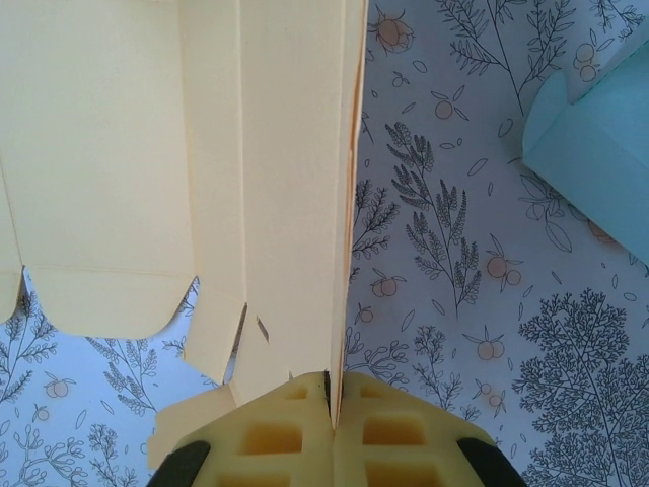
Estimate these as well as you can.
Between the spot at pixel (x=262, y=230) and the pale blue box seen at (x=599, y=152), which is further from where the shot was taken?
the pale blue box seen at (x=599, y=152)
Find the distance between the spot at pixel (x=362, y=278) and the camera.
8.7 inches
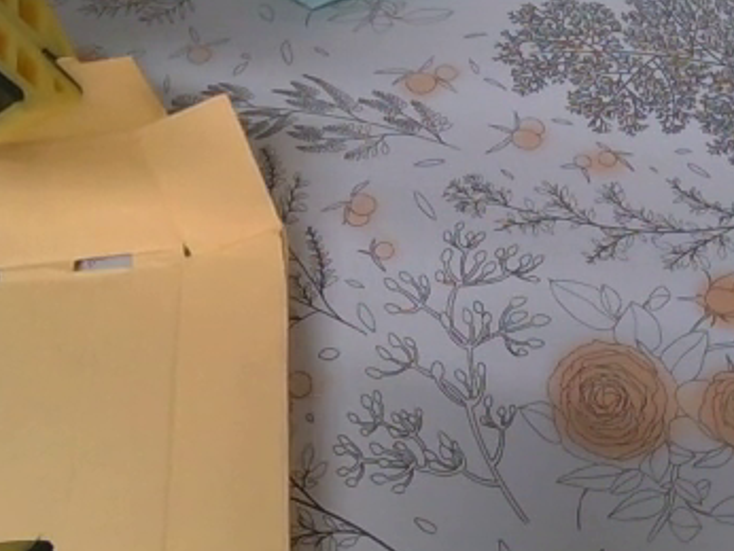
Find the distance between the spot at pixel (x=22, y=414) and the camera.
10.4 inches
